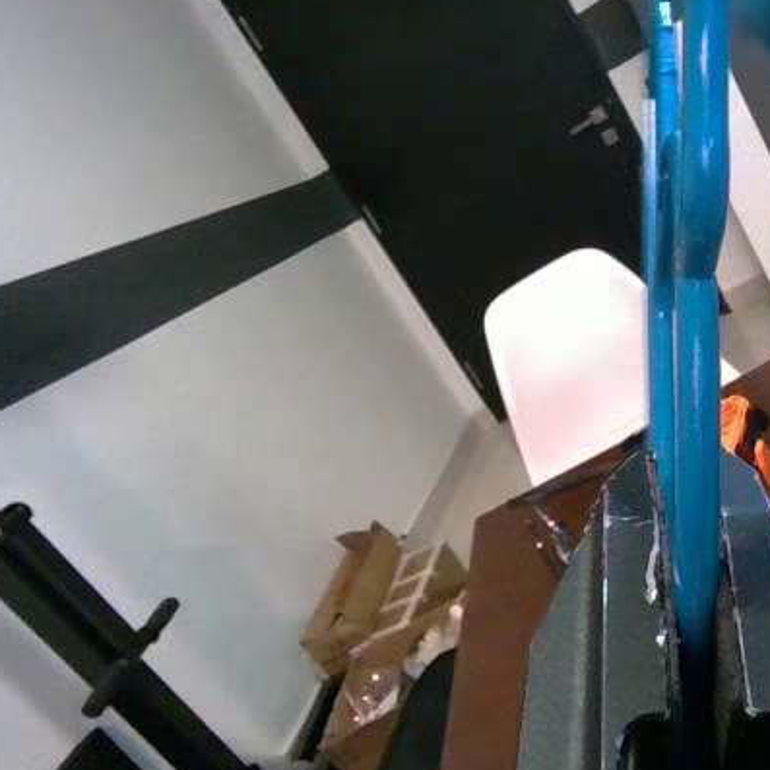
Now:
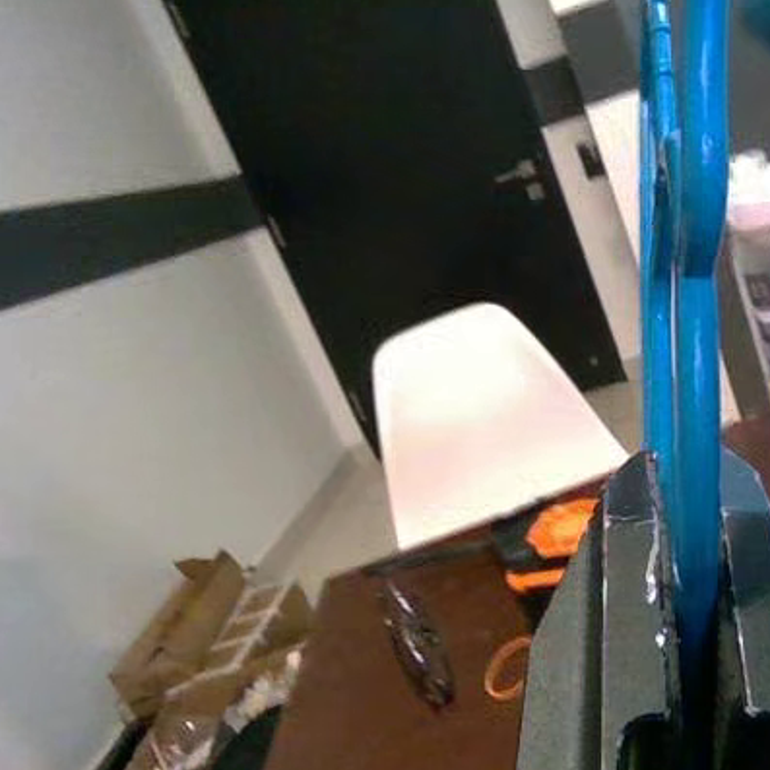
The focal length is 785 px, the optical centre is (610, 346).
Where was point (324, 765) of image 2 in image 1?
[504, 676]
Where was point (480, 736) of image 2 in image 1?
hidden
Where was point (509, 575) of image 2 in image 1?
hidden
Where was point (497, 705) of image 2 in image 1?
hidden
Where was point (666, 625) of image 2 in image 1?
on the gripper
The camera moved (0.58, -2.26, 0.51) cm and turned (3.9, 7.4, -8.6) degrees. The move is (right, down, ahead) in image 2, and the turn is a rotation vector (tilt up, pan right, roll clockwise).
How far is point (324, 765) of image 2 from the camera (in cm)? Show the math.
In image 1: (504, 676)
Lens distortion: small
Without the rotation = (504, 676) rotated by (-3.9, -7.4, 8.6) degrees = (337, 723)
Parallax in y = 723 - 765 = -42 px
Pixels from centre = 723 - 346 = 377 px
Depth = (focal length * move down - pixels from centre * move ahead) / parallax = (785 * (-2.26) - 377 * 0.51) / (-42) = (-1774.1 - 192.27) / (-42) = -1966.37 / (-42) = 46.8 cm
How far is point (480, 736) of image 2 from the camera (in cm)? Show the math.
In image 1: hidden, so can't triangulate
Depth ≈ 44.0 cm
